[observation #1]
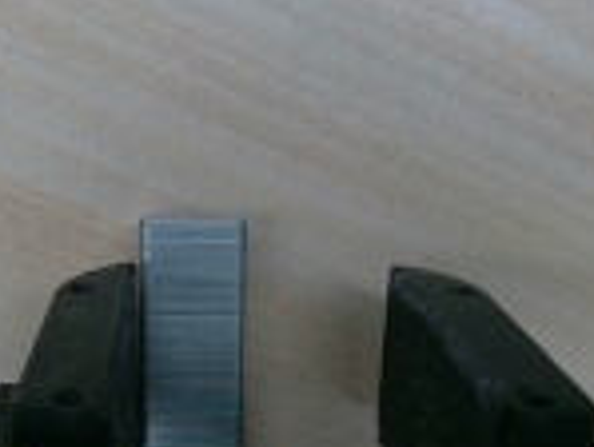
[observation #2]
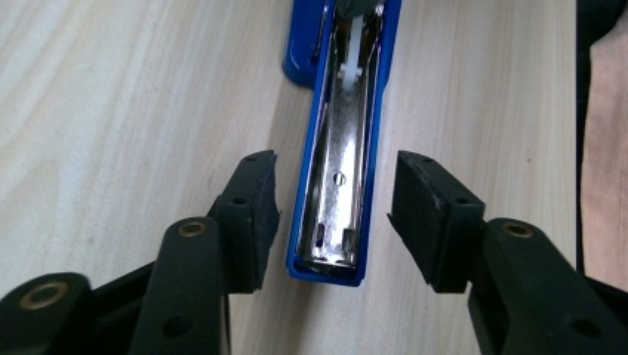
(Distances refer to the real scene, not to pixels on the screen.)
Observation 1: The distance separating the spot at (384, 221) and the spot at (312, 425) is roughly 1 inch.
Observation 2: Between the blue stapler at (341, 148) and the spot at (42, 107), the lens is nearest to the blue stapler at (341, 148).
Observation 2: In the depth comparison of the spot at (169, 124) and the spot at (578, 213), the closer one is the spot at (169, 124).
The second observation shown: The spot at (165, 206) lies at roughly 5 inches from the camera.
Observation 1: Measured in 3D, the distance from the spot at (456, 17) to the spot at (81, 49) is 2 inches.
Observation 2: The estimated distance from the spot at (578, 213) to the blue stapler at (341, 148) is 6 inches.
